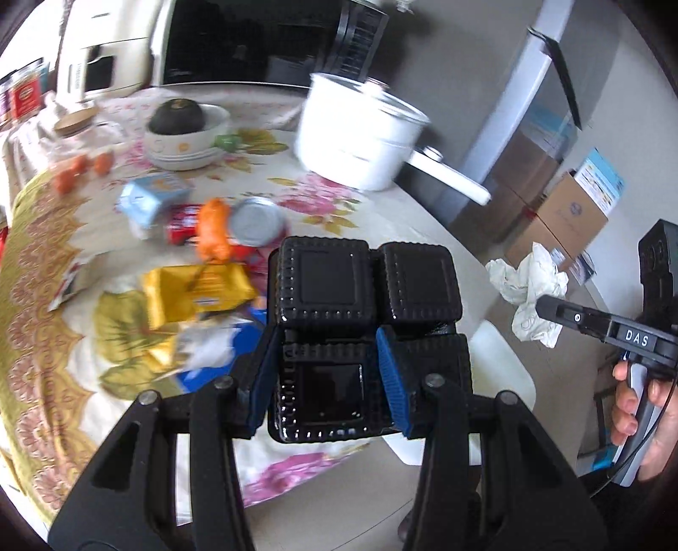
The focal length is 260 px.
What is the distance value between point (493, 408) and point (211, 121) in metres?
0.50

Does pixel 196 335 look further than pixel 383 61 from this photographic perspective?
No

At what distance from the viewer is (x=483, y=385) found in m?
0.45

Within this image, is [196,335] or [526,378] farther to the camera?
[526,378]

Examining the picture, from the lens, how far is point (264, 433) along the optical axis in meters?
0.18

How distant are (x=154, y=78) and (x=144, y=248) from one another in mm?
441

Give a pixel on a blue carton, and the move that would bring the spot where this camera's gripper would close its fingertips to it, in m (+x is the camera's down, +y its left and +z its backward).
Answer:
(153, 199), offset (-0.100, 0.171, -0.078)

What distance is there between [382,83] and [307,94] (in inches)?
8.55

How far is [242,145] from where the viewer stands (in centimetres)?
46.8

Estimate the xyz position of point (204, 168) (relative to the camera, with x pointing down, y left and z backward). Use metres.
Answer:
(-0.166, 0.208, -0.382)

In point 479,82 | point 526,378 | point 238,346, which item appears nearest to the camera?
point 238,346

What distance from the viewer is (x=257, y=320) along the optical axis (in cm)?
23.4

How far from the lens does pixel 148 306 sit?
217 millimetres

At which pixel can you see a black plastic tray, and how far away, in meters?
(365, 322), 0.113 meters

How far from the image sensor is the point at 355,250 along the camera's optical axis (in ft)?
0.42

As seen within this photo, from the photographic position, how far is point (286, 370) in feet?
0.34

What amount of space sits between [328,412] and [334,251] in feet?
0.24

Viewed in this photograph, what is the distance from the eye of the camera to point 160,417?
61 millimetres

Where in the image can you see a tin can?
[254, 221]

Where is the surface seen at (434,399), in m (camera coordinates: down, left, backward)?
(0.042, -0.034, -0.070)

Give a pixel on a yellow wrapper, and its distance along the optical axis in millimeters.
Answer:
(195, 293), 229 millimeters
